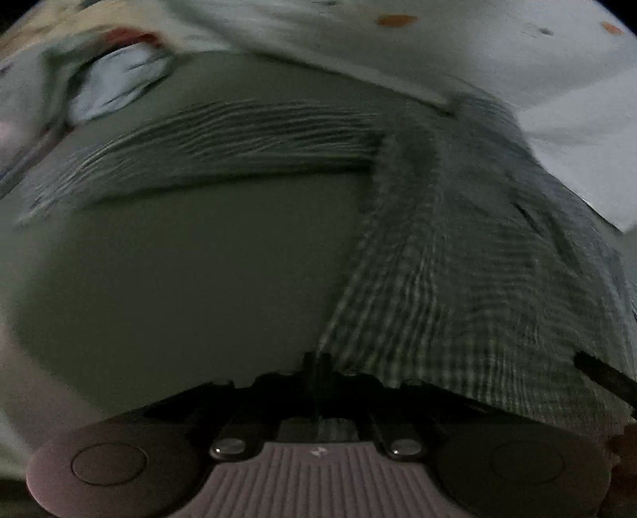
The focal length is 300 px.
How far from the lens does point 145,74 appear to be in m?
0.274

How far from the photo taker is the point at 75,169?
0.184 meters

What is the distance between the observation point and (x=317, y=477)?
0.173ft

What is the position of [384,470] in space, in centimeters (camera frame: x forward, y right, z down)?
(5.4, 1.4, 3.8)

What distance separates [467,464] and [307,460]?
0.115 feet

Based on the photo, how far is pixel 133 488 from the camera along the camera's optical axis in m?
0.041

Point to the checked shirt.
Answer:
[457,279]

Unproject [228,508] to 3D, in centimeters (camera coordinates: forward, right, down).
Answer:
(4.2, -1.7, 4.0)

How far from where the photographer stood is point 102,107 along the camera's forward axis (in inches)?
9.16

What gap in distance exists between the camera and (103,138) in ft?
0.696

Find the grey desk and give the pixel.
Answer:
(179, 279)

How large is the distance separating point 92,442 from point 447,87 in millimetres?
580

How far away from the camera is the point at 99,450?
4.9 centimetres

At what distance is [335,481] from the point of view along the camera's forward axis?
51 mm
